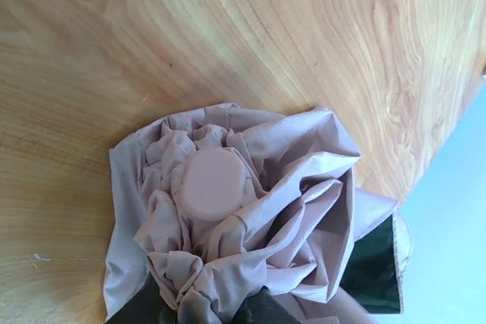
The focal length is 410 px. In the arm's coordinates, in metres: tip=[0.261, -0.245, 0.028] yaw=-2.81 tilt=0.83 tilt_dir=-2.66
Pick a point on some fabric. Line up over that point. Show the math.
Fabric: at (277, 247)
Where the gripper would land: (159, 224)
Offset right in the image ≈ -0.002 m
Offset up in the image ≈ 0.032 m, after correcting for the viewing angle (in raw pixels, the point is below the landing spot)
Image right, in the arm's axes = (cos(yaw), sin(yaw)) = (cos(-2.81), sin(-2.81)) = (-0.946, -0.326)
Image up, in the arm's axes = (-sin(yaw), cos(yaw)) = (0.326, -0.946)
Move = offset right × image right + offset up × image up = -0.002 × (-0.946, -0.326) + 0.032 × (0.326, -0.946) = (0.012, -0.030) m
Goal = tip + move = (0.261, -0.245) + (0.012, -0.030) = (0.273, -0.275) m
Length of the move = √(0.012² + (-0.030)²) = 0.032 m
Lined up already (within 0.02 m)? 0.032 ≥ 0.02, so no
